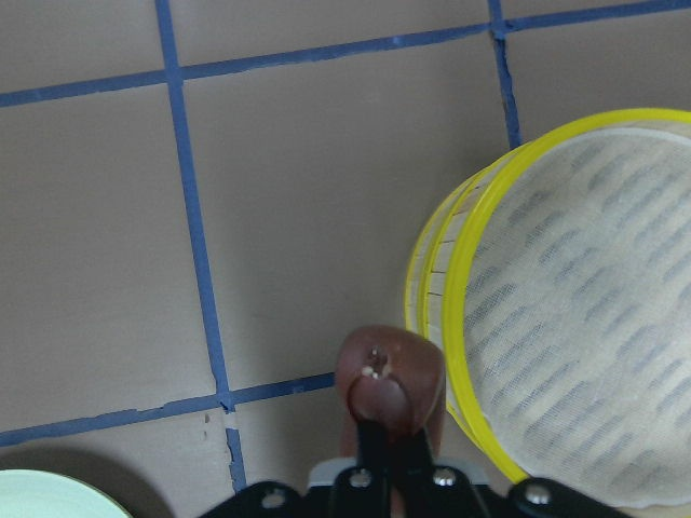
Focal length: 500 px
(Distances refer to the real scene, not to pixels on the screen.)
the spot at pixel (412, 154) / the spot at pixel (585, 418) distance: 8.3 inches
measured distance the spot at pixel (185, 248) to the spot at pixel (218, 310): 2.0 inches
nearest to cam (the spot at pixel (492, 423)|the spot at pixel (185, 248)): The spot at pixel (492, 423)
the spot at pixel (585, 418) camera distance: 11.3 inches
